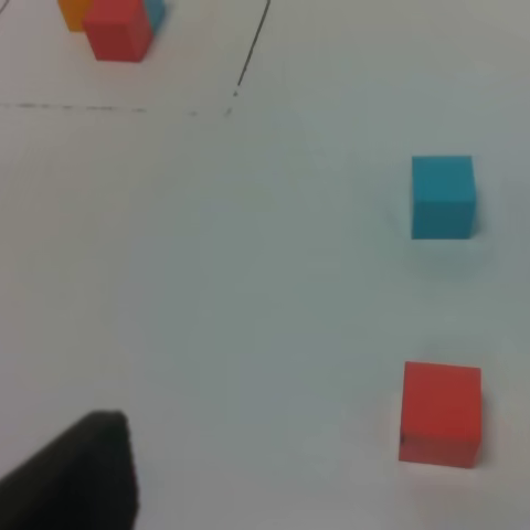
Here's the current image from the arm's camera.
So is the loose blue cube located at (443, 197) left of the fingers, or right of them? Easy: right.
In gripper-forward terms, how far away is the loose blue cube located at (443, 197) from the tips? About 12.1 inches along the axis.
